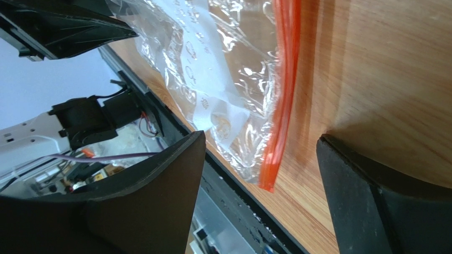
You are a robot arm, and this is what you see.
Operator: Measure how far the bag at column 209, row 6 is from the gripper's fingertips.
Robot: It measures 8.3 centimeters.
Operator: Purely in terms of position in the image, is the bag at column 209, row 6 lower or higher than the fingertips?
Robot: In the image, the bag at column 209, row 6 appears higher than the fingertips.
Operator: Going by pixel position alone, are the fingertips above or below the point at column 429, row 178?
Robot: The fingertips appear above the point at column 429, row 178 in the frame.
